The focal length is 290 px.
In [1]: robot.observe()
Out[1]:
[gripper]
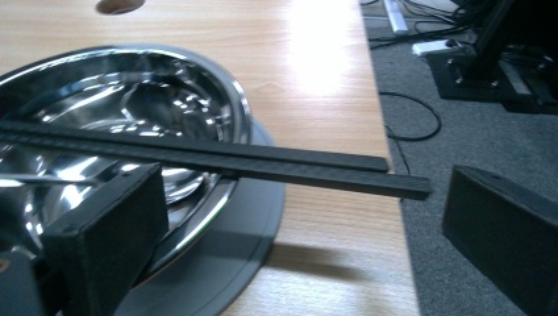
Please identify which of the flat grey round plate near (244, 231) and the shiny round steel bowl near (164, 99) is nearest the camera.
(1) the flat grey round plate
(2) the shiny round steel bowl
1
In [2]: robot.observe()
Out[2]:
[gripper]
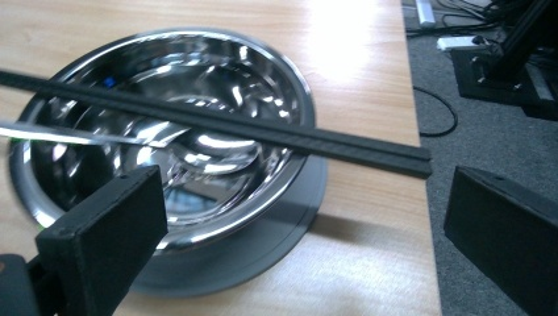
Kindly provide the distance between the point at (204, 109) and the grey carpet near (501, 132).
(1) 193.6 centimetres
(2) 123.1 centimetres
2
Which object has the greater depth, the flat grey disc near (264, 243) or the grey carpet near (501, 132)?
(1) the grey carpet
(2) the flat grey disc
1
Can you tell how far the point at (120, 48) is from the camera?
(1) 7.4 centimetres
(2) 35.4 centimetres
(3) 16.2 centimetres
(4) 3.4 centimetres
3
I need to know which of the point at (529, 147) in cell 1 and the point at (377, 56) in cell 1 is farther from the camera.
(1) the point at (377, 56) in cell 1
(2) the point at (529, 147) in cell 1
1
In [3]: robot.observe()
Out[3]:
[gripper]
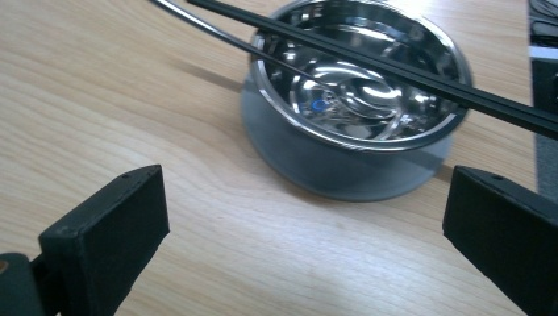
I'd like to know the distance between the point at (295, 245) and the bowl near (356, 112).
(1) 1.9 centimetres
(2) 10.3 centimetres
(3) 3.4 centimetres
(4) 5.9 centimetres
2
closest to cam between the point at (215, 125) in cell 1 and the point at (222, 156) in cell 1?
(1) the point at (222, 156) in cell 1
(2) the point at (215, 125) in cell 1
1
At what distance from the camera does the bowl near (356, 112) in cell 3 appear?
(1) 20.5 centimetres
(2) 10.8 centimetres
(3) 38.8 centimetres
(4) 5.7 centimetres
1
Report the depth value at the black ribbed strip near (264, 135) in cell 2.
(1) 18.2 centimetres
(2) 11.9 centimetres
2
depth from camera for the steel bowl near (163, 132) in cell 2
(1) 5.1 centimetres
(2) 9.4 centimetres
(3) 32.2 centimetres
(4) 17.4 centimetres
4
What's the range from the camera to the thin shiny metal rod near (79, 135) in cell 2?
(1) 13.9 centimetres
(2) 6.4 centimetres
1
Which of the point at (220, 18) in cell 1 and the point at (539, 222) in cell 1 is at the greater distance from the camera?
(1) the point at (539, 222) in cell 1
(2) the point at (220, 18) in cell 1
2
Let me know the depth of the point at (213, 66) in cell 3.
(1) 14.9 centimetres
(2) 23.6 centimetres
2
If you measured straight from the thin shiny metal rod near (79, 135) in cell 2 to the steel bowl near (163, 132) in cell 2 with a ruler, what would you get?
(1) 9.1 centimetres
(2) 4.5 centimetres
2
